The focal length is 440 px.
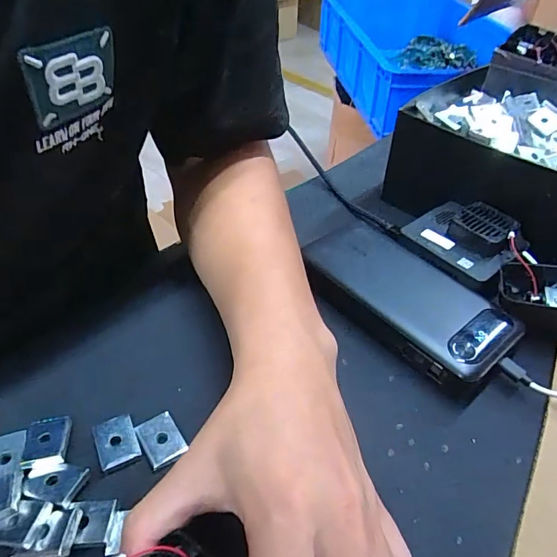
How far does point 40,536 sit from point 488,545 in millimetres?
211

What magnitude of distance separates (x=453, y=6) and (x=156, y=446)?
5.022 feet

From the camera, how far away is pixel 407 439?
0.245 metres

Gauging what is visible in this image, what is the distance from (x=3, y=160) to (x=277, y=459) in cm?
17.1

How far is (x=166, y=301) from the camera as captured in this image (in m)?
0.314

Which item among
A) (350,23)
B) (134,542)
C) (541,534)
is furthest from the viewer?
(350,23)

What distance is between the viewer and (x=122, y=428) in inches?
9.53

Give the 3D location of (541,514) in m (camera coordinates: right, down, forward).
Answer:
(0.137, 0.123, 0.211)

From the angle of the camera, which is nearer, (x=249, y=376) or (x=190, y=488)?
(x=190, y=488)

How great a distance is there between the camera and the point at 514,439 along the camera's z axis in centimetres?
24.3

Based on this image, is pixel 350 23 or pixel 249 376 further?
pixel 350 23

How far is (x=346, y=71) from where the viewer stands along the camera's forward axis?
1148 mm

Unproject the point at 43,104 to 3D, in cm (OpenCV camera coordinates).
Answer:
(-9.5, -7.0, 19.5)

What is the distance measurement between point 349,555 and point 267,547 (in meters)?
0.034

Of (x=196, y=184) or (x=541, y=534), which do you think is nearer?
(x=541, y=534)

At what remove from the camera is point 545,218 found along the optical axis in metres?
0.330

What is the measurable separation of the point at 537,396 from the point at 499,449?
4.9 cm

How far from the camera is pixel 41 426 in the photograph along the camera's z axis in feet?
0.796

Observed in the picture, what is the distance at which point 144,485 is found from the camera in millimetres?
224

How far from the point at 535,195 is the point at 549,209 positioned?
0.060 feet

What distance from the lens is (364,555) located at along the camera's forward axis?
0.518ft

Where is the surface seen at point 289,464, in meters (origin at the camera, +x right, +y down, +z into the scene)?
(0.005, 0.073, 0.167)

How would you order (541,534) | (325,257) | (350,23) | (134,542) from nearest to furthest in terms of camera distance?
(134,542)
(541,534)
(325,257)
(350,23)
